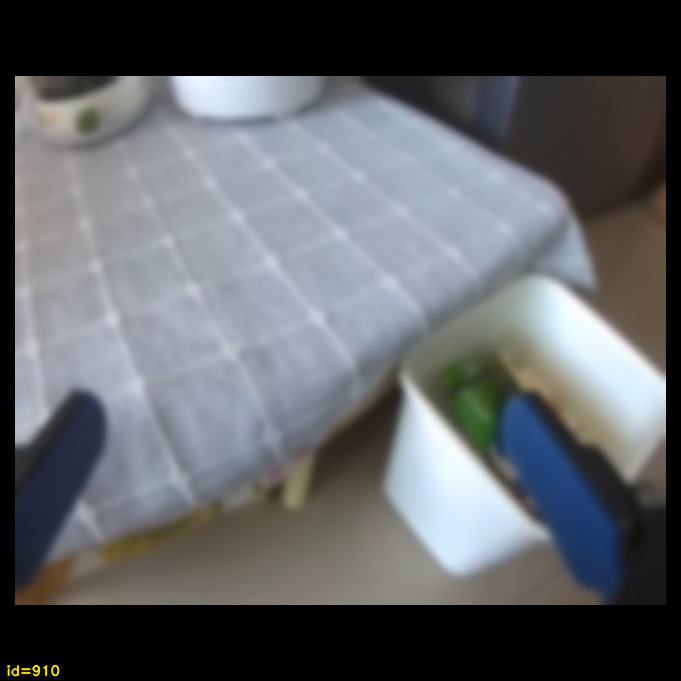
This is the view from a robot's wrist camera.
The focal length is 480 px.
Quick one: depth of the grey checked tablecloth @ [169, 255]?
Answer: 39.2 cm
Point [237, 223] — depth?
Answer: 42.6 cm
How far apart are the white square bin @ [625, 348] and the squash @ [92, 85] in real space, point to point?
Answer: 68.5 cm
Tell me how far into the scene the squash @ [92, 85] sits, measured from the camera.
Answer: 47.3 cm
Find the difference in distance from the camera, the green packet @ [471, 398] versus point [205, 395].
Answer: 15.4 cm
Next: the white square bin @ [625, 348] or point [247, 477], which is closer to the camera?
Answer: point [247, 477]
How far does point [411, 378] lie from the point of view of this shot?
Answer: 40.1 cm
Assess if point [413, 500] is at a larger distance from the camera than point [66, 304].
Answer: yes
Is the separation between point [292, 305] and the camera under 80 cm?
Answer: yes
